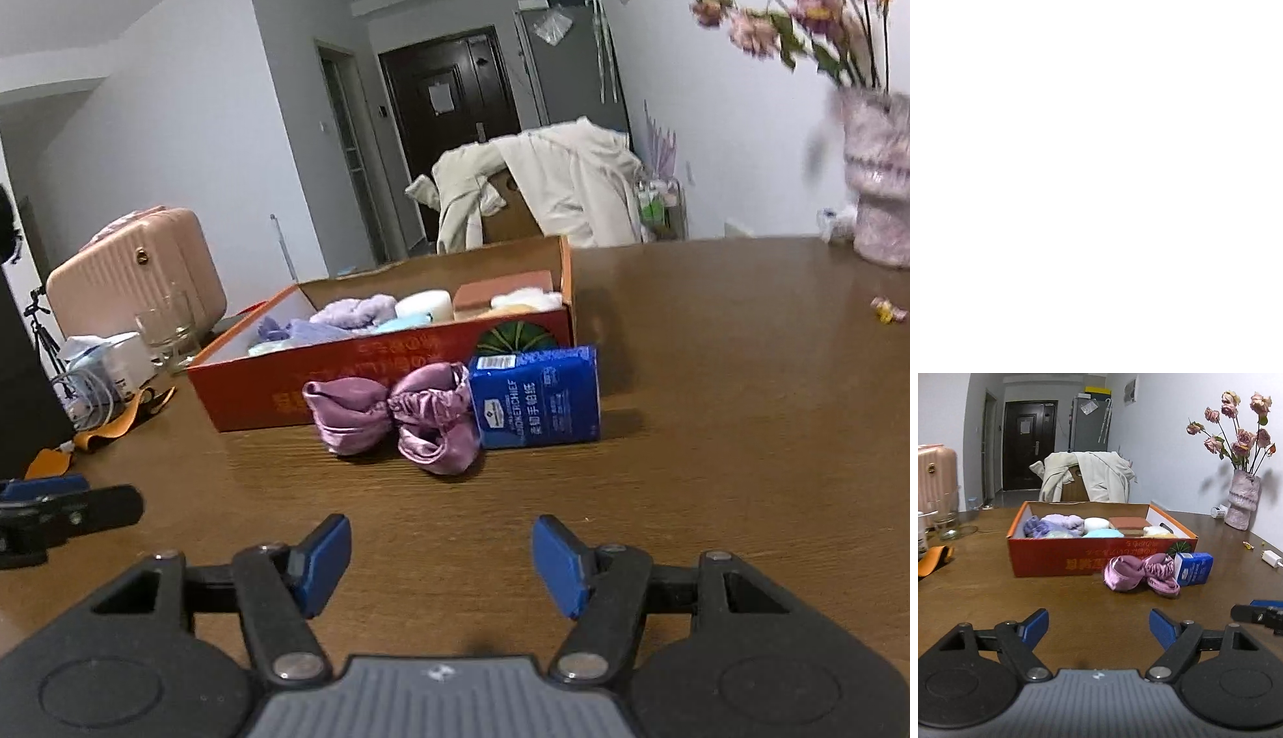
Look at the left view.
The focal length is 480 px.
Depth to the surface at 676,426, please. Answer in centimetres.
Looks like 27.7 cm.
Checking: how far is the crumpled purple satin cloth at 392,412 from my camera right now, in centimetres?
Roughly 31.5 cm.
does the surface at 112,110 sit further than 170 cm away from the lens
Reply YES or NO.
YES.
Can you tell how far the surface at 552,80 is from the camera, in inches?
102.2 in, roughly.
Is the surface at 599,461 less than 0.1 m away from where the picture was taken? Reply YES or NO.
NO.
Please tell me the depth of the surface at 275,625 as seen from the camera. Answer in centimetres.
About 6.3 cm from the camera.
